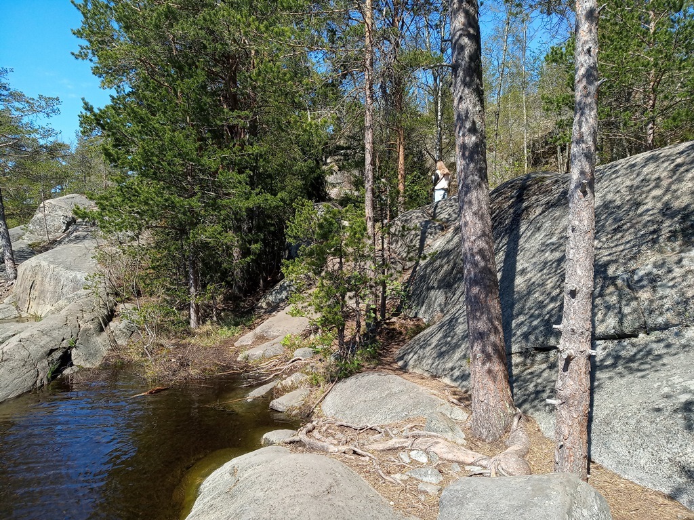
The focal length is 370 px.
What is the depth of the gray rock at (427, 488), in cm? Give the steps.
Edge pixels: (417, 486), (439, 491)
Real size: about 24.2 cm
Size in the image = sqrt((439 - 417)^2 + (491 - 486)^2) = 23 px
Distance = focal length * real size / size in the image = 370 * 24.2 / 23 = 389.3 cm
